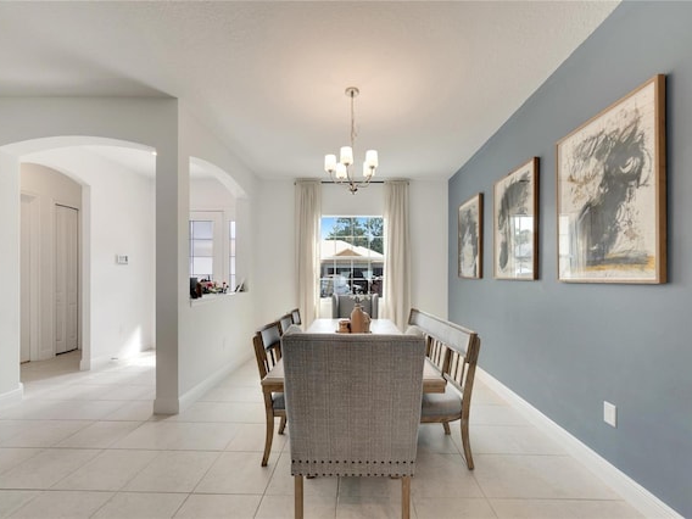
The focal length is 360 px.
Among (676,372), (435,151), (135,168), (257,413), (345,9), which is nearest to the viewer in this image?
(676,372)

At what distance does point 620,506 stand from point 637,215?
1.48 metres

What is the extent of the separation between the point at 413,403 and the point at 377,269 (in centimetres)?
425

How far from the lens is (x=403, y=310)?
536cm

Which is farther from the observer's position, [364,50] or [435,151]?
[435,151]

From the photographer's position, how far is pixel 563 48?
7.36 feet

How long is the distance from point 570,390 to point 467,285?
2.36 metres

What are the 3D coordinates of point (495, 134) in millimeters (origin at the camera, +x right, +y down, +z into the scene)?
(1553, -1298, 3662)

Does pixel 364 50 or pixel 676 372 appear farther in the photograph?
pixel 364 50

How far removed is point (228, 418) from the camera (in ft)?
9.59

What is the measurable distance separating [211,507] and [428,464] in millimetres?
1252

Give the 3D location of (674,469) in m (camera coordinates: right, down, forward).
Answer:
(1.47, 0.94, 1.57)

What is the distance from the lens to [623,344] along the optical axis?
6.12ft

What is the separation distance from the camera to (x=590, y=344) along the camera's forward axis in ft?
6.98

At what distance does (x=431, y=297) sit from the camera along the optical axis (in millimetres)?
5516

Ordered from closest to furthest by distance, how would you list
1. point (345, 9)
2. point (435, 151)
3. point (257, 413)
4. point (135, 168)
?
point (345, 9) < point (257, 413) < point (435, 151) < point (135, 168)

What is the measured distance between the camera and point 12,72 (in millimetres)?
2681

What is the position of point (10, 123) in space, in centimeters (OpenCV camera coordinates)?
(-286, -116, 309)

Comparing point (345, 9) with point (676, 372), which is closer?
point (676, 372)

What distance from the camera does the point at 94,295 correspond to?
442 centimetres

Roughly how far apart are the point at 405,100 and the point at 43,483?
3.52 m

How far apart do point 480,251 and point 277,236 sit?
3.03 meters

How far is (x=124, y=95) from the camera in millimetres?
3012
